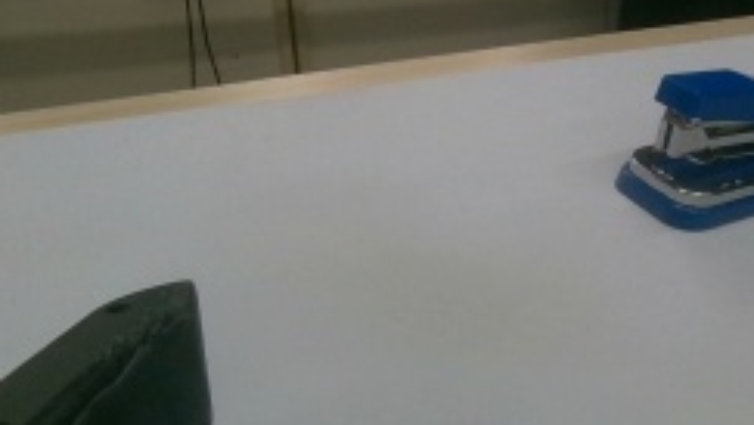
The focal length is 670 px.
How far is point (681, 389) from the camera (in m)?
0.221
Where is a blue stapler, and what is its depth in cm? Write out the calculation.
Pixel: (752, 147)
Endpoints: (743, 76), (743, 215)
Size in pixels = 215 - 76 = 139 px
True size ≈ 6.3 cm
Depth = focal length × true size / size in pixels = 670 × 6.3 / 139 = 30.4 cm
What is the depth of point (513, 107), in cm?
41.4
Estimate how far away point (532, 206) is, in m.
0.316
